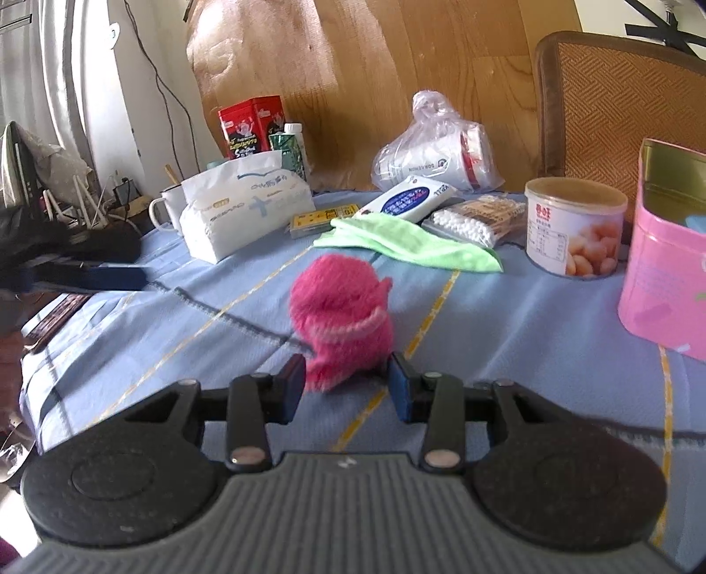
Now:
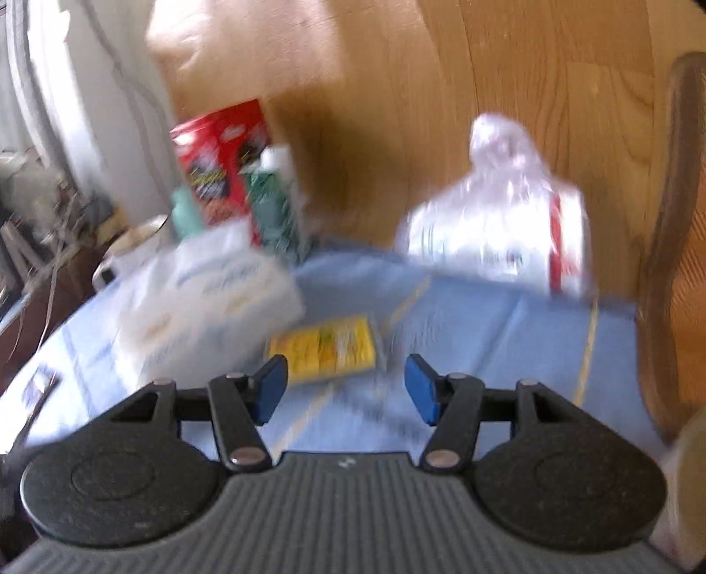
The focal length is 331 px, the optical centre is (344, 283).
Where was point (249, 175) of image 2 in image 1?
[276, 137]
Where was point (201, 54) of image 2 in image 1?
[233, 68]
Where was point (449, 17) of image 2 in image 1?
[401, 41]
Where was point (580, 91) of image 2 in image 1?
[483, 75]
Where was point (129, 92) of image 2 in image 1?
[164, 96]
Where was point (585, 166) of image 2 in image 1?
[492, 121]
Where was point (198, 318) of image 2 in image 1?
[251, 196]
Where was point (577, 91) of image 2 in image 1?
[481, 75]
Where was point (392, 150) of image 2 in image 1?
[368, 129]
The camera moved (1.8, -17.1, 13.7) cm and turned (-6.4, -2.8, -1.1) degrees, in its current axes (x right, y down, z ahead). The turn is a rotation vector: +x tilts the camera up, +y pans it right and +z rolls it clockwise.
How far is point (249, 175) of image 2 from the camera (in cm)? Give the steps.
Match in image 1: (276, 137)
Lens distortion: too large to triangulate
Estimated depth ≈ 32.2 cm
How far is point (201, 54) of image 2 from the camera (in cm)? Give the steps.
Match in image 1: (233, 68)
Lens distortion: too large to triangulate
Estimated depth ≈ 38.3 cm
